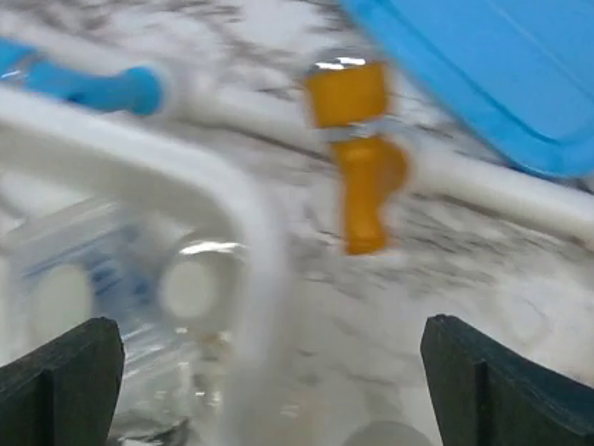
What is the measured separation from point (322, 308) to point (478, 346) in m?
0.248

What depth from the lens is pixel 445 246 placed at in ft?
1.152

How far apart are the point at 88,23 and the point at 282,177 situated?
186mm

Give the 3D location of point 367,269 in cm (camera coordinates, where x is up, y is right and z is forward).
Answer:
(-3.0, 4.5, 35.8)

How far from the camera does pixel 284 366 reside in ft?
1.187

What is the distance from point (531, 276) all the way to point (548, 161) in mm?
69

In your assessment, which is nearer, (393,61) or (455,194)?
(455,194)

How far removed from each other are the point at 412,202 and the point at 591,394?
0.896 ft

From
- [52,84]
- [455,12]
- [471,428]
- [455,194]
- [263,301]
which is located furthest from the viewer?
[455,12]

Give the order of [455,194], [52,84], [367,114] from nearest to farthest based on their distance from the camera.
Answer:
[367,114] → [52,84] → [455,194]

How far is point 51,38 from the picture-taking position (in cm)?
38.9

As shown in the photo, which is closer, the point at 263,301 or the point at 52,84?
the point at 263,301

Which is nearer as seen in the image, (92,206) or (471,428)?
(471,428)

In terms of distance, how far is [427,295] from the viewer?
35.0cm

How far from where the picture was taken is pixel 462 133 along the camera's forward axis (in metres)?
0.356

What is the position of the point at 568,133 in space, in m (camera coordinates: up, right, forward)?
(0.053, 0.161, 0.336)

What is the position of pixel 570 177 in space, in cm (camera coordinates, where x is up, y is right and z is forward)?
(2.6, 15.9, 33.0)

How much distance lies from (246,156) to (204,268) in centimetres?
12.2

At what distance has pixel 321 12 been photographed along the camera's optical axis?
0.382 meters

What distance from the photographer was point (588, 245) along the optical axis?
1.041 ft

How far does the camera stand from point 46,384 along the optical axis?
0.102 meters

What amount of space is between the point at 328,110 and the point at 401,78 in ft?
0.502

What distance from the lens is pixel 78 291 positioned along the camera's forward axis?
0.305 m
